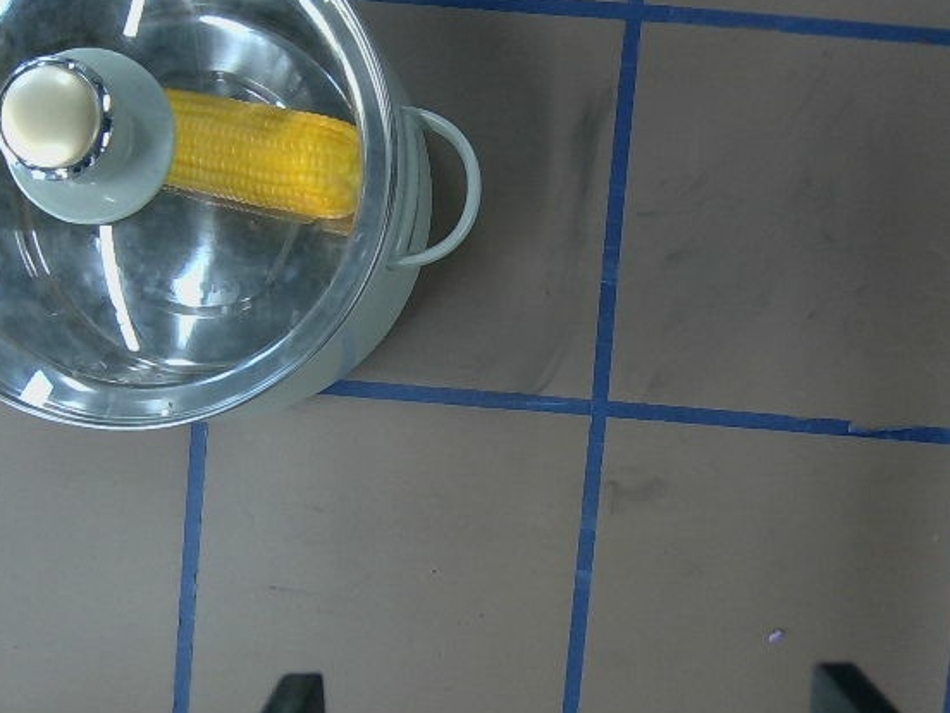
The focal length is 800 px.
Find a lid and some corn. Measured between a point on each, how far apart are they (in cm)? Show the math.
Lid: at (133, 288), depth ≈ 43.2 cm
Corn: at (267, 157), depth ≈ 38.5 cm
Difference across the image ≈ 10.5 cm
Depth difference = 43.2 - 38.5 = 4.7 cm
Distance = √(difference across the image² + depth difference²) = √(10.5² + 4.7²) = 11.5 cm
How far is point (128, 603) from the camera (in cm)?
49.7
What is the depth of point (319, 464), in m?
0.49
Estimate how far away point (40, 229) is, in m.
0.41
